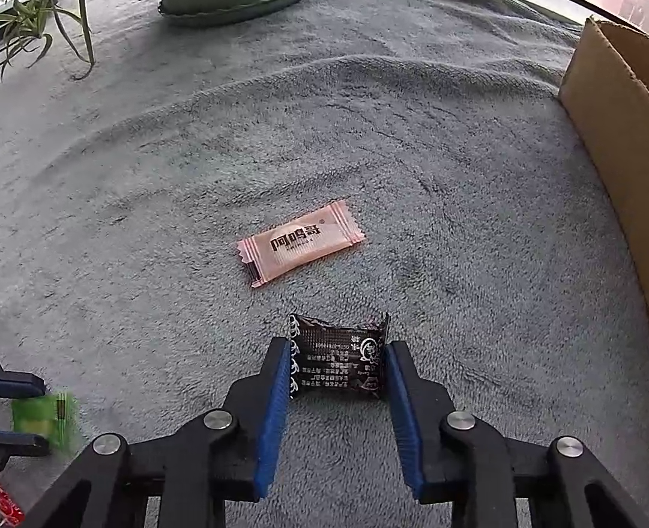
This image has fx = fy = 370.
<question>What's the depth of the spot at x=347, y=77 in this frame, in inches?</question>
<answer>7.6</answer>
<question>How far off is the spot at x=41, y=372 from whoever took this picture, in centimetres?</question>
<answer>12.8</answer>
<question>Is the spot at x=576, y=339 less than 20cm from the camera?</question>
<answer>Yes.</answer>
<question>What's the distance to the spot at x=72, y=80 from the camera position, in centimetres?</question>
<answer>23.7</answer>
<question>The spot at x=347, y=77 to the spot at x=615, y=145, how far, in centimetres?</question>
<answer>15.1</answer>
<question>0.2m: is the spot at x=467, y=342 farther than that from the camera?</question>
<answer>No.</answer>
